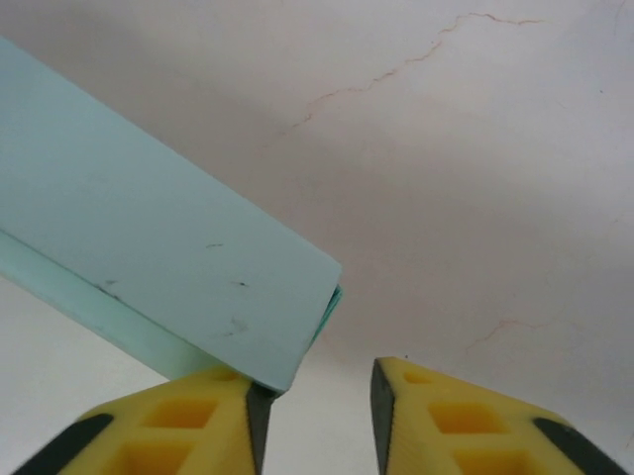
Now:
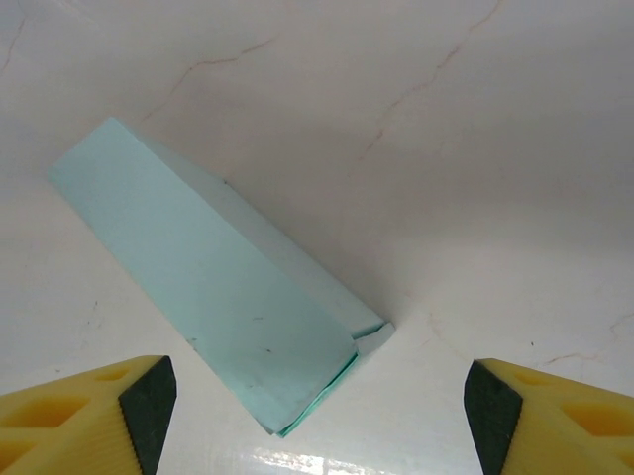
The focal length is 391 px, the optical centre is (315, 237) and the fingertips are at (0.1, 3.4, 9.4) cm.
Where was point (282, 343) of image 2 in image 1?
[261, 278]
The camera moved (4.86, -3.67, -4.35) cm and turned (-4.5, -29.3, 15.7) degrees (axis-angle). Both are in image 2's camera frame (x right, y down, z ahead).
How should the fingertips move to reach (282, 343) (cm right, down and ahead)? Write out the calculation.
Same point in image 1: (261, 278)
Lens distortion: small
With the camera's turn undone = (261, 278) rotated by (4.5, 29.3, -15.7) degrees = (476, 233)
Parallax in x = 476 − 282 = 194 px
Pixels from centre = 476 − 315 = 161 px
Depth = (focal length × move right − pixels from centre × move ahead) ÷ parallax = (391 × 4.86 − 161 × (-4.35)) ÷ 194 = (1900.26 − (-700.35)) ÷ 194 = 2600.61 ÷ 194 = 13.4 cm
Right of the camera = (x − centre x) × depth ÷ focal length = (282 − 315) × 13.4 ÷ 391 = -1.1 cm
Down from the camera = (y − centre y) × depth ÷ focal length = (343 − 237) × 13.4 ÷ 391 = 3.6 cm
From the fingertips = (right, down, depth) − fingertips = (-1.1, 3.6, 13.4) − (0.1, 3.4, 9.4) = (-1.2, 0.2, 4.0) cm
Between the fingers? no
